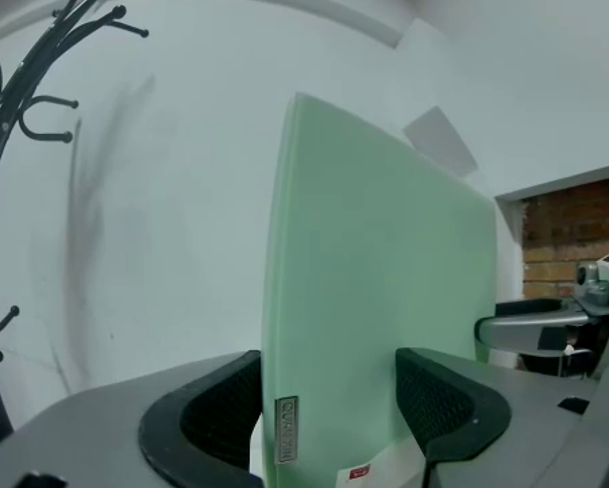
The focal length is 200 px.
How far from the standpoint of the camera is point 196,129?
0.406 meters

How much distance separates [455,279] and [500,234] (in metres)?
0.535

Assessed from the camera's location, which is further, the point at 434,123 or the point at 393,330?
the point at 434,123

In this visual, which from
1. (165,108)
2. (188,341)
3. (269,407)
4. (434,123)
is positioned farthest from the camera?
(434,123)

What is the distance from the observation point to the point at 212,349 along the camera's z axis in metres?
0.367

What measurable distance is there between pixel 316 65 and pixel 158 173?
533 millimetres

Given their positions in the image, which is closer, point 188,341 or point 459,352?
point 459,352

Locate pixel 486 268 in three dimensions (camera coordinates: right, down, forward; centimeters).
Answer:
(17.2, 2.2, 15.0)

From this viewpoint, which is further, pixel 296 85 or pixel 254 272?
pixel 296 85

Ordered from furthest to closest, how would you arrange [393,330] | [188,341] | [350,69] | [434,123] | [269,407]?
[350,69], [434,123], [188,341], [393,330], [269,407]

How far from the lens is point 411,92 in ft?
1.814

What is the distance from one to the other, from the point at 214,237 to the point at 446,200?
0.389 m

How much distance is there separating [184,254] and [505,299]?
0.816 meters

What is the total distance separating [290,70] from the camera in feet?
1.594

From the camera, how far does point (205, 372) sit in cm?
7.7

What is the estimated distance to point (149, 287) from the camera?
35.1 centimetres

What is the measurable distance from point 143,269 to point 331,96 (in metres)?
0.626

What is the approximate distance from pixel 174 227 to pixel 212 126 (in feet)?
0.788

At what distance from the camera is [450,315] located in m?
0.126

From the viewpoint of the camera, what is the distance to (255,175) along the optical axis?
0.431 meters

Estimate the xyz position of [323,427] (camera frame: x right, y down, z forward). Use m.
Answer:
(0.008, 0.104, 0.091)

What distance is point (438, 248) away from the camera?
12.7cm

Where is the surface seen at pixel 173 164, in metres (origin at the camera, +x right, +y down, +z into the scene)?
(-0.279, -0.168, 0.387)
